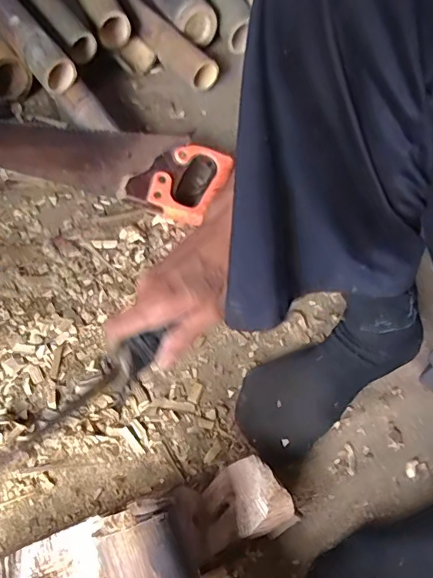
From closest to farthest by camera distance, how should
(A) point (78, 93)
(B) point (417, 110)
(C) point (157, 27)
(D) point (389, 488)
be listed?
(B) point (417, 110)
(D) point (389, 488)
(A) point (78, 93)
(C) point (157, 27)

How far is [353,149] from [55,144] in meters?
0.447

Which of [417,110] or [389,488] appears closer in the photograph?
[417,110]

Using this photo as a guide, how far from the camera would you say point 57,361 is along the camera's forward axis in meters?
0.535

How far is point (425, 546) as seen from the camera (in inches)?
17.06

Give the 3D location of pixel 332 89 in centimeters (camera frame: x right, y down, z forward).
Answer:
(6.1, -10.6, 30.1)

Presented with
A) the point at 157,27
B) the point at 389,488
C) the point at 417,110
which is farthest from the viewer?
the point at 157,27

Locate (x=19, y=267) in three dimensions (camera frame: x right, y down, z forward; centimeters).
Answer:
(-25.5, -2.7, 59.7)

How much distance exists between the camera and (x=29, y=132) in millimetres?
647

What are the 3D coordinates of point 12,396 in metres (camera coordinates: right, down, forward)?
(-0.231, 0.121, 0.499)

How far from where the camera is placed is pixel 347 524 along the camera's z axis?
1.599ft

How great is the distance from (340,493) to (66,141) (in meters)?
0.551

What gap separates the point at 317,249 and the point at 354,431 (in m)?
0.240

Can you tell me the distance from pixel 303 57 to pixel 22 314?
0.420 metres

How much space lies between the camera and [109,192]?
658 millimetres

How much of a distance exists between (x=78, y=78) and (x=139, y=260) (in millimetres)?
285

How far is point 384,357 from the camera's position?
0.524 metres

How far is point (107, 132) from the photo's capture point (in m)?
0.685

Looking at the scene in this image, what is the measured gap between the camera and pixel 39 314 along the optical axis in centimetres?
56.6

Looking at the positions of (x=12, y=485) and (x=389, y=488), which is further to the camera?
(x=389, y=488)

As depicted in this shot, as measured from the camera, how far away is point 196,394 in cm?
54.4

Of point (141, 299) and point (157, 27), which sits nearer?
point (141, 299)

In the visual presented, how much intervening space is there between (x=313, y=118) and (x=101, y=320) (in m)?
0.350
